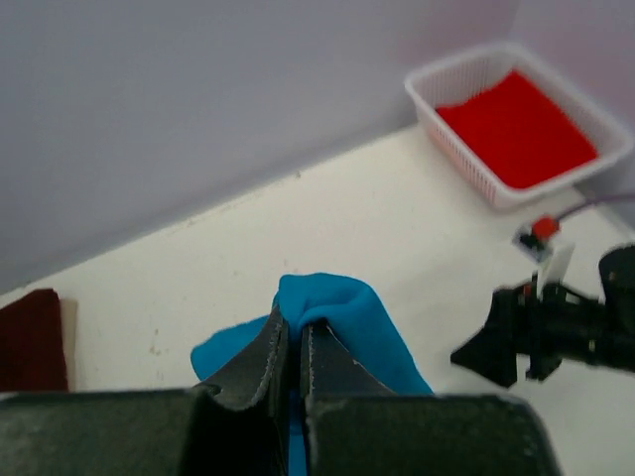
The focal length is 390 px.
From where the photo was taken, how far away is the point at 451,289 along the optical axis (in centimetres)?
64.0

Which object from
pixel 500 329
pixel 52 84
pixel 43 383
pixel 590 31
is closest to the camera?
pixel 500 329

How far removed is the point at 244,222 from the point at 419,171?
1.181 feet

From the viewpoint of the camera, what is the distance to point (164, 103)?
58.8 cm

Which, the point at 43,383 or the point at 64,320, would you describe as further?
the point at 64,320

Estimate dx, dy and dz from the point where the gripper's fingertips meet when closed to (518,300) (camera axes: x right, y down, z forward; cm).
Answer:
(19.9, 3.4, 23.0)

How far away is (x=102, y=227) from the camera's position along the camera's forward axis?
0.727 m

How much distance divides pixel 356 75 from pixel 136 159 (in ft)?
1.353

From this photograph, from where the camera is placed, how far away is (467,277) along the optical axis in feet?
2.125

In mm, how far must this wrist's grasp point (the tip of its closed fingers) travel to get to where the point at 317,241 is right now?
563

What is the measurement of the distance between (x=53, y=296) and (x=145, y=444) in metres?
0.769

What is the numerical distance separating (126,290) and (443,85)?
0.736 meters

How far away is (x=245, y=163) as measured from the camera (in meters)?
0.751

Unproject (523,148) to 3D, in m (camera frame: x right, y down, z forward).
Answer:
(0.371, -0.173, 0.714)

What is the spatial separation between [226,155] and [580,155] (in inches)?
25.17

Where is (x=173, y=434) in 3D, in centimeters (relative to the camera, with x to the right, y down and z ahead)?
(-1.2, 1.6, 3.1)

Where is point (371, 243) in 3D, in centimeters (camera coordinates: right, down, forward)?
(8.6, 0.4, 69.9)

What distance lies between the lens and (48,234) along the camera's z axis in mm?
687

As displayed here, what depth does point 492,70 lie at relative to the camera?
81.4 centimetres

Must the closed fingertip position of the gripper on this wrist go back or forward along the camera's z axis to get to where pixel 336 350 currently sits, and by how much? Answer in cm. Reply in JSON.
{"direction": "back", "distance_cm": 5.4}

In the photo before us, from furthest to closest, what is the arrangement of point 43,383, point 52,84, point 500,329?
point 43,383 > point 52,84 > point 500,329

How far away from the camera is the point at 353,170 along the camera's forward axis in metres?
0.789

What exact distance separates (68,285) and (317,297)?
75.3cm

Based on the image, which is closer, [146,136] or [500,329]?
[500,329]

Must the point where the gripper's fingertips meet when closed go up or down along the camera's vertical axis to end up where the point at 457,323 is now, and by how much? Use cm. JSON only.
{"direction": "down", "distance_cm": 10.6}

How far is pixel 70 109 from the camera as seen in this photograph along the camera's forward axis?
0.537 metres

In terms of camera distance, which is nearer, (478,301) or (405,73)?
(478,301)
